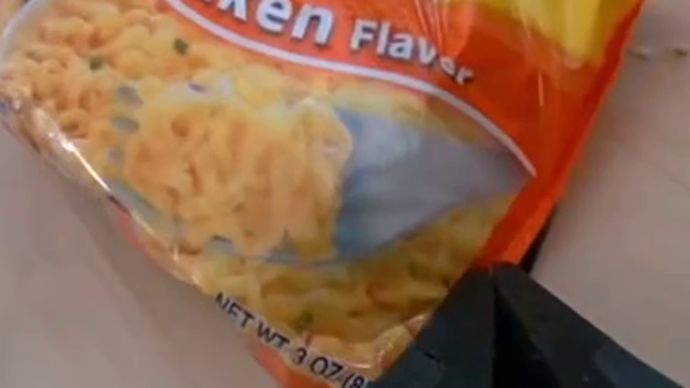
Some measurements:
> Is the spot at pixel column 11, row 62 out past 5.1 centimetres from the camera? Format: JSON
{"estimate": true}
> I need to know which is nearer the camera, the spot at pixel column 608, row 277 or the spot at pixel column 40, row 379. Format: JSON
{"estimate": "spot at pixel column 608, row 277"}
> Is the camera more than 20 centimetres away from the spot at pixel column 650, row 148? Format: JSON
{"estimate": false}
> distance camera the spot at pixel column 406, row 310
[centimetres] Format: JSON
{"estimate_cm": 9.1}
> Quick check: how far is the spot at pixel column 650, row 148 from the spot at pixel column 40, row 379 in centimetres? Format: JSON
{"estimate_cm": 12.8}
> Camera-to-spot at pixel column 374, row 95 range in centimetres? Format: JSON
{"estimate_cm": 9.4}
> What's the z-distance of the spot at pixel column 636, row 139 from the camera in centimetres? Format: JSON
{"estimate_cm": 10.5}
